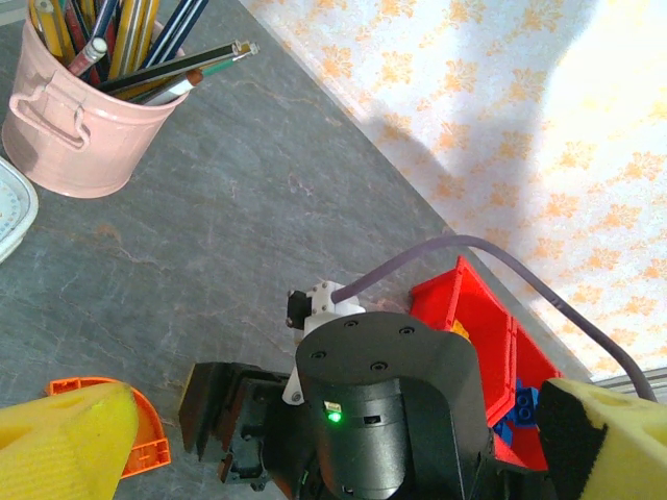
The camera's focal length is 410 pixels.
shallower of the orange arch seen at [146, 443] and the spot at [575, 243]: the orange arch seen at [146, 443]
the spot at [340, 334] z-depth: 18.0 centimetres
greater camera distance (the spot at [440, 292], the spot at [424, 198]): the spot at [424, 198]
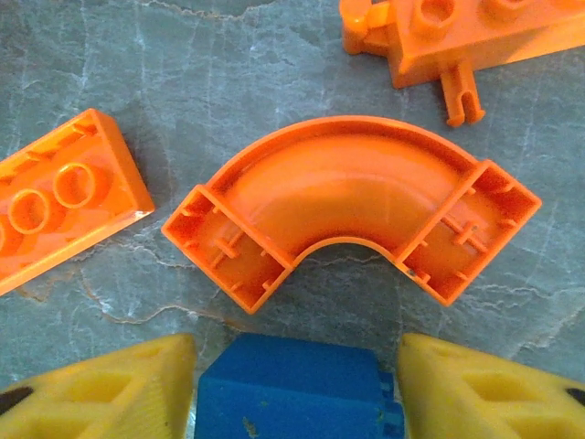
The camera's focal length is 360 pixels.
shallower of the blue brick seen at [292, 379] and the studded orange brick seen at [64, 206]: the blue brick
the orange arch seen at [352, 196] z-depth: 8.9 centimetres
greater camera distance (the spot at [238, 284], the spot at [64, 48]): the spot at [64, 48]
